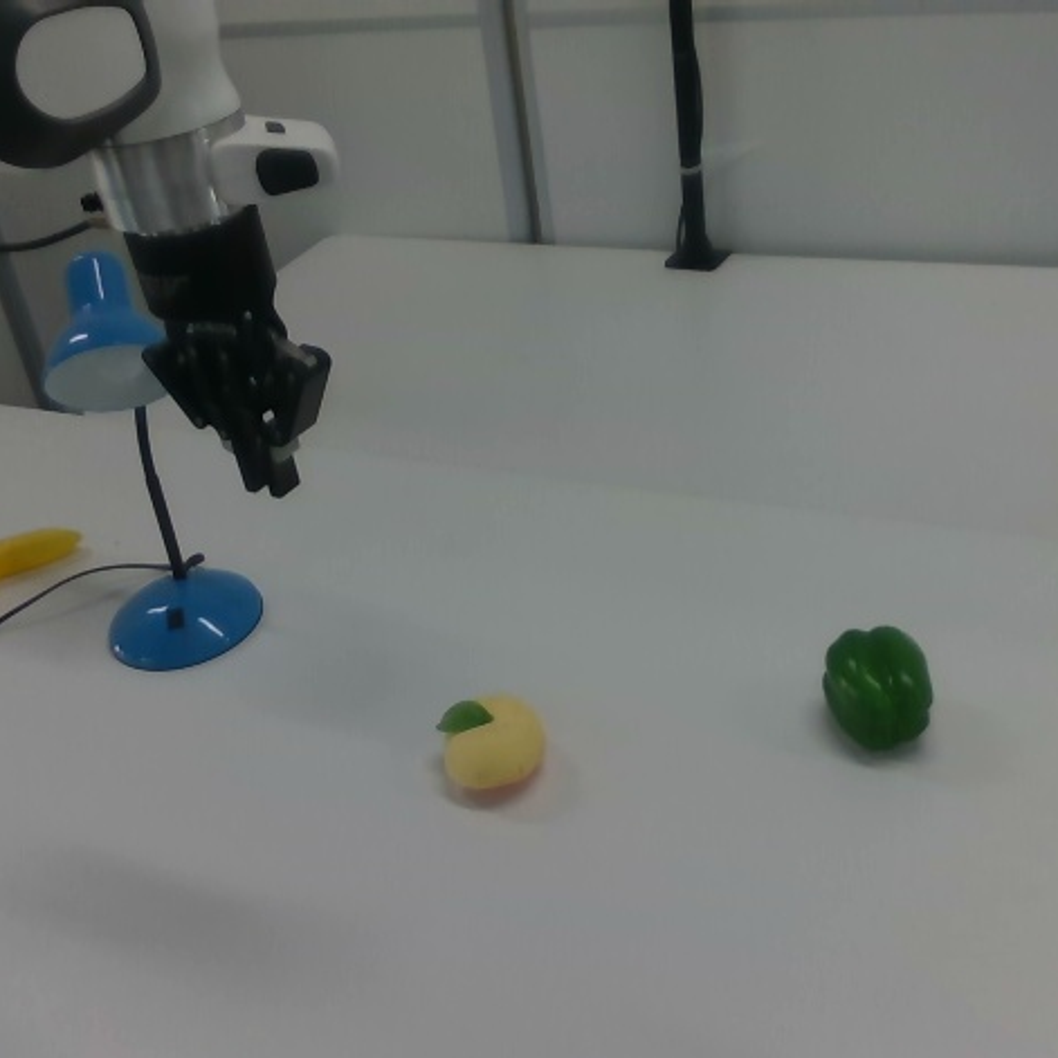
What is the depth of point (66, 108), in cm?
63.0
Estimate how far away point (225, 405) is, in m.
0.82
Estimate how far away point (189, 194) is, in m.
0.72
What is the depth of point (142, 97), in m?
0.67
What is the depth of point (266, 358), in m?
0.78
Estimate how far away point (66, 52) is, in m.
0.62
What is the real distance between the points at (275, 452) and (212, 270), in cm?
12.5
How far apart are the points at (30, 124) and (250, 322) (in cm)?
17.8
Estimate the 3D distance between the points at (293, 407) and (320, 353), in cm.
3.5
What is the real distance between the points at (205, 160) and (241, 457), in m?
0.19
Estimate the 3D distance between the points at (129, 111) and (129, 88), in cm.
1.7
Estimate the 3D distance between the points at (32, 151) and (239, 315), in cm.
16.2
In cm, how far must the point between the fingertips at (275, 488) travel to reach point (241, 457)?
3.1
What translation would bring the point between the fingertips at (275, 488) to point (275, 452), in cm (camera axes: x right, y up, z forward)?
0.6, 2.1, -3.0
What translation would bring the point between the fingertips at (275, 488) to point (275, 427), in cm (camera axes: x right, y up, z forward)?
1.0, 3.4, -5.1
